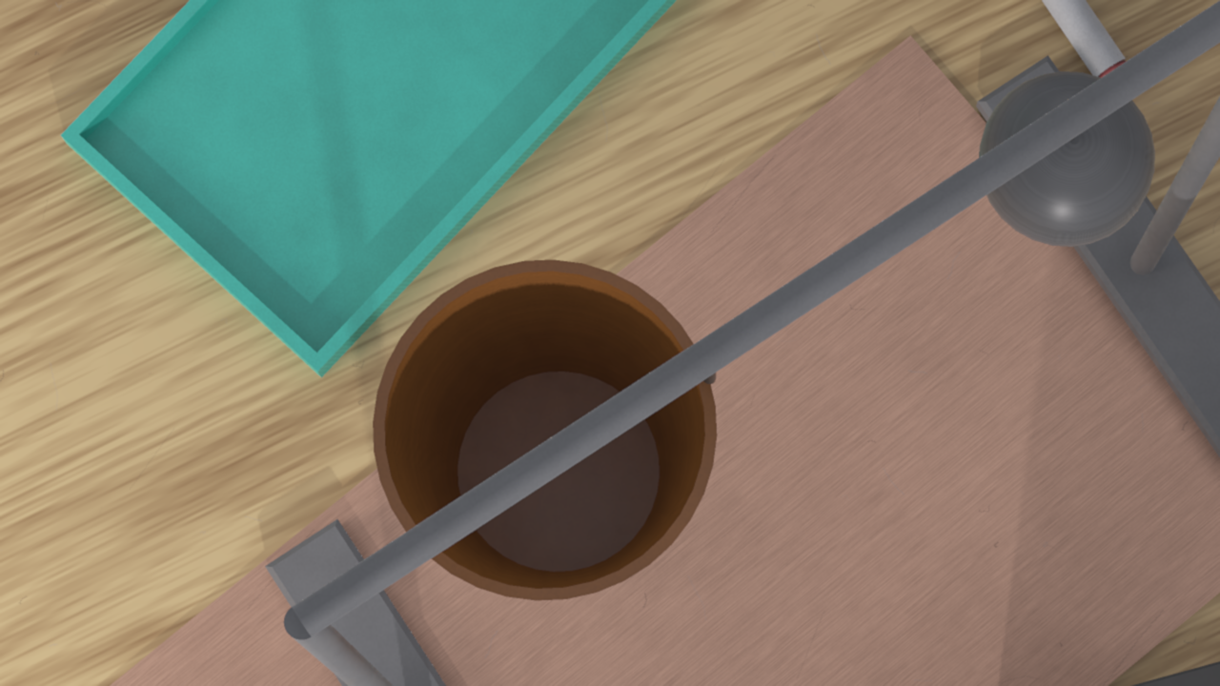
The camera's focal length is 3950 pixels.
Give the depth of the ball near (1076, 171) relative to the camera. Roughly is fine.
100 centimeters
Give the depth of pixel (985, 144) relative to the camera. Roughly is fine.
102 centimeters
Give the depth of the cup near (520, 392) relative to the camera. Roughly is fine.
108 centimeters
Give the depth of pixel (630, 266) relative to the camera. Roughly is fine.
140 centimeters
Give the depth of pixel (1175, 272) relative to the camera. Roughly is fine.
138 centimeters
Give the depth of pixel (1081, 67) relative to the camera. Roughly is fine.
141 centimeters
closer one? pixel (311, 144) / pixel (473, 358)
pixel (473, 358)
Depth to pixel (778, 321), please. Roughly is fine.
96 centimeters
